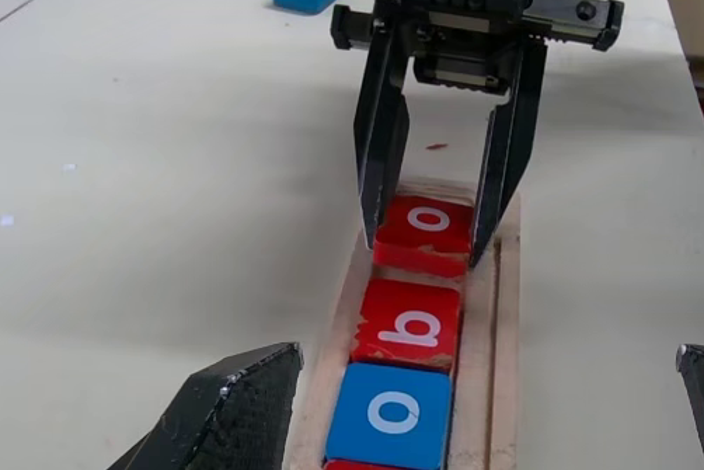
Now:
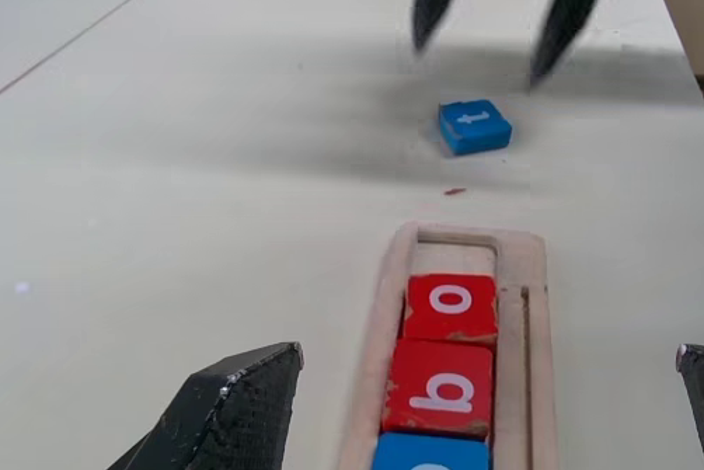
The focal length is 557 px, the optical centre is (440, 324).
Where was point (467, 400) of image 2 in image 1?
[433, 336]
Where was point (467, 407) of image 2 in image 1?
[433, 342]
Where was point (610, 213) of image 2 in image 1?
[587, 173]
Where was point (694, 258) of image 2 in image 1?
[665, 218]
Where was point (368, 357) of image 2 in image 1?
[341, 295]
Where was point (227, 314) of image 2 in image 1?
[208, 252]
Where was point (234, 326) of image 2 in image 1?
[214, 263]
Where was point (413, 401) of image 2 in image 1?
[381, 335]
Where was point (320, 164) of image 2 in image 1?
[305, 115]
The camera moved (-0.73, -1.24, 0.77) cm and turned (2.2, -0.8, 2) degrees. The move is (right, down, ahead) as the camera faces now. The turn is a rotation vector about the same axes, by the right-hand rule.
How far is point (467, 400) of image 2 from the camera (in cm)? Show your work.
Same point in image 1: (433, 336)
Lens distortion: small
Corrected for the turn = (433, 336) rotated by (-2.2, 0.8, -2) degrees = (442, 358)
Disparity in y = 358 - 400 = -42 px
Pixels from centre = 358 - 324 = 34 px
Depth = (focal length × move down - pixels from centre × move ahead) / disparity = (557 × (-1.24) - 34 × 0.77) / (-42) = (-690.68 - 26.18) / (-42) = -716.86 / (-42) = 17.1 cm
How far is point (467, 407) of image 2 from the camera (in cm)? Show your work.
Same point in image 1: (433, 342)
Lens distortion: small
Corrected for the turn = (433, 342) rotated by (-2.2, 0.8, -2) degrees = (442, 364)
Disparity in y = 364 - 407 = -43 px
Pixels from centre = 364 - 324 = 40 px
Depth = (focal length × move down - pixels from centre × move ahead) / disparity = (557 × (-1.24) - 40 × 0.77) / (-43) = (-690.68 - 30.8) / (-43) = -721.48 / (-43) = 16.8 cm
